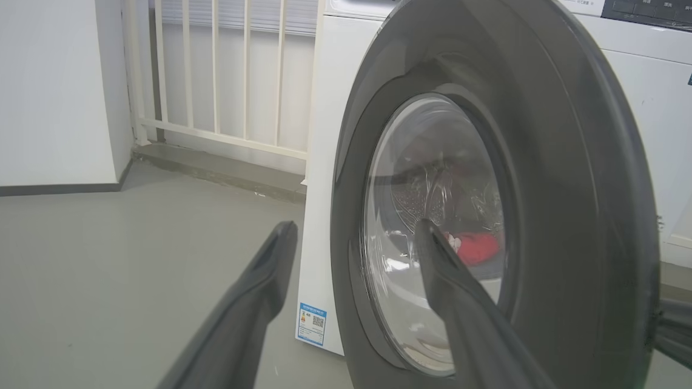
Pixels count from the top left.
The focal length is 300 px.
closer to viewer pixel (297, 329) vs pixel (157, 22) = Pixel (297, 329).
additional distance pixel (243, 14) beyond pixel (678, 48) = 104.9 centimetres.
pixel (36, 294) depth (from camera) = 78.8 centimetres.
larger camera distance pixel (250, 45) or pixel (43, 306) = Pixel (250, 45).
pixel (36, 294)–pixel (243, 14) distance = 133.1 centimetres.
